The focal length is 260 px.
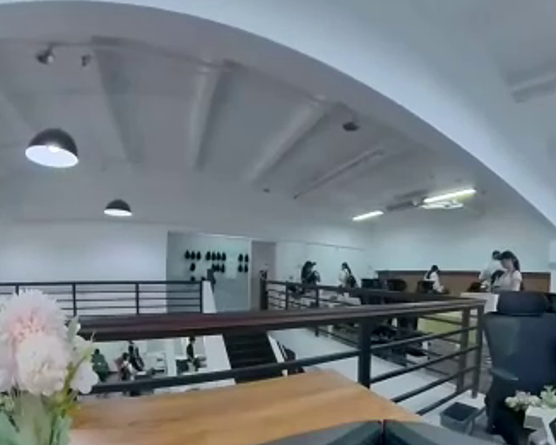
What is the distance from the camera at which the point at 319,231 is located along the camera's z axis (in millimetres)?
6983

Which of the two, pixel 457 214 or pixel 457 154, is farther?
pixel 457 214

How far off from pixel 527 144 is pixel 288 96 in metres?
3.814

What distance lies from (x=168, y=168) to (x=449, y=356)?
7.372 metres

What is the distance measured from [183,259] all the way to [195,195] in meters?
1.661

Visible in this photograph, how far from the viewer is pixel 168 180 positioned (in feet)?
23.323

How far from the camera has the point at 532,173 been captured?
2.681 metres

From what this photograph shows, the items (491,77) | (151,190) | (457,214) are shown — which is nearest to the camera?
(491,77)

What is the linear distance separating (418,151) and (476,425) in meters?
4.988

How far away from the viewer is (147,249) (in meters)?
6.839

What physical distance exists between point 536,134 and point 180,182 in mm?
7784

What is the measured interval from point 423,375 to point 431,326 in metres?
0.774

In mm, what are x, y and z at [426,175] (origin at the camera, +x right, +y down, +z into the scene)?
(3334, -1281, 5506)

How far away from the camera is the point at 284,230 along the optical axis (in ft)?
23.976

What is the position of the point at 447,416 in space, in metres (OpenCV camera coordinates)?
(1.076, 1.314, 1.154)

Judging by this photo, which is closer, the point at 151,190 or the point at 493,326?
the point at 493,326

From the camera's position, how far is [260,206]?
25.239ft

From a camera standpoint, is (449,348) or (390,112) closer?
(390,112)

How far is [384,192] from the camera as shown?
6.373 metres

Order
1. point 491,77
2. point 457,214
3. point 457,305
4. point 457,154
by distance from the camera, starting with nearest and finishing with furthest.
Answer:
point 457,305 → point 457,154 → point 491,77 → point 457,214

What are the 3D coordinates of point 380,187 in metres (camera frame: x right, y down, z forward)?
(2.528, -0.991, 6.414)

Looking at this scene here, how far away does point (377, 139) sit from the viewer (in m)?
4.865

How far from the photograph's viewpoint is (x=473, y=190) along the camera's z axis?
453.4 centimetres
